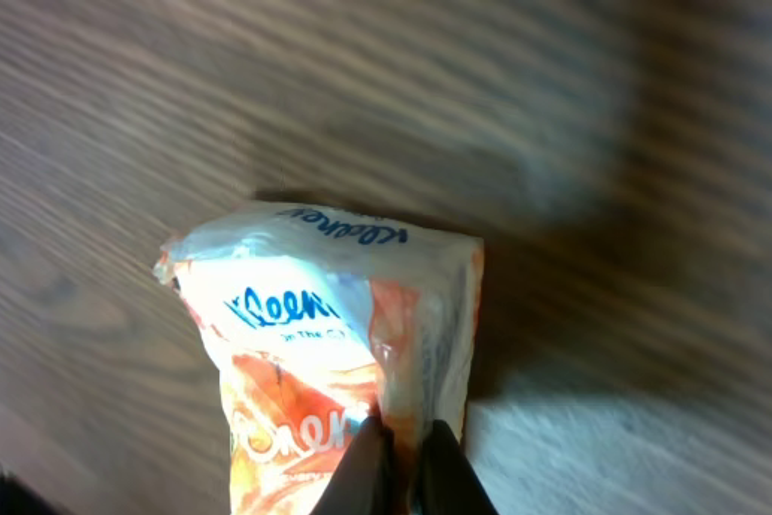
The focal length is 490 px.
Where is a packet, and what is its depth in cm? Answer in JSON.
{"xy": [327, 291], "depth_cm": 7.8}
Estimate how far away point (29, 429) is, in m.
0.233
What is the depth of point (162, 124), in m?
0.109
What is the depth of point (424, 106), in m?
0.081
